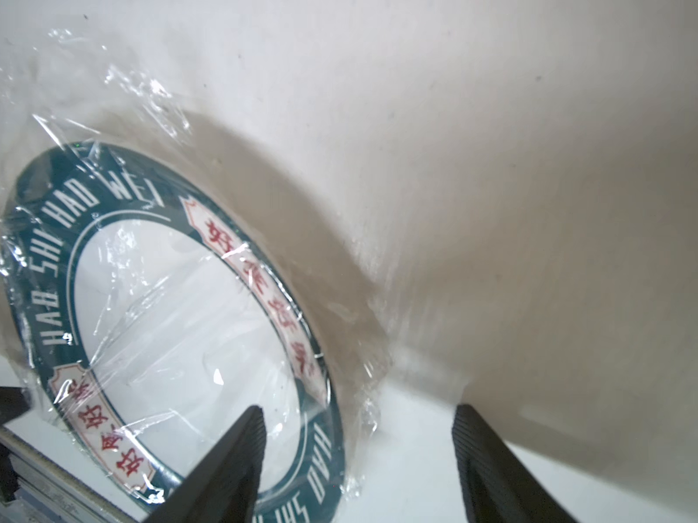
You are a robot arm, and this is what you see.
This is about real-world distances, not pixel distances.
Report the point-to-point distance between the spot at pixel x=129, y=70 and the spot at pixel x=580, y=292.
14.7cm
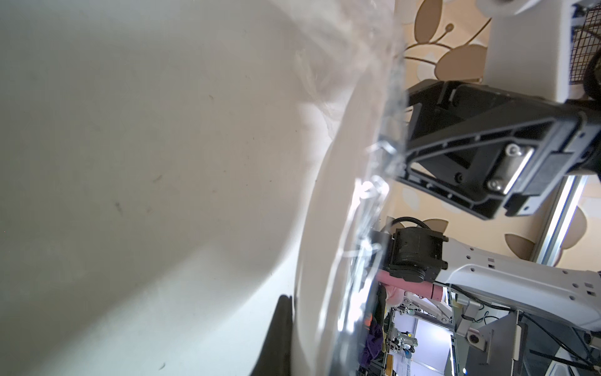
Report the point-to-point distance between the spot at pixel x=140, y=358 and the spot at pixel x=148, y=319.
1.7cm
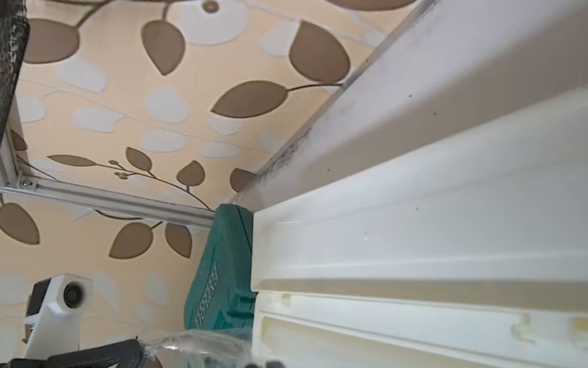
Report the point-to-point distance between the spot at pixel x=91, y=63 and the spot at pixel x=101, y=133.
16.2cm
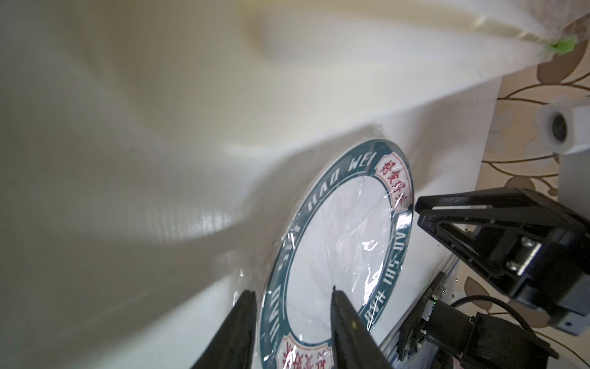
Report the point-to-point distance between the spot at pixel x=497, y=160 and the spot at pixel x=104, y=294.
72.3cm
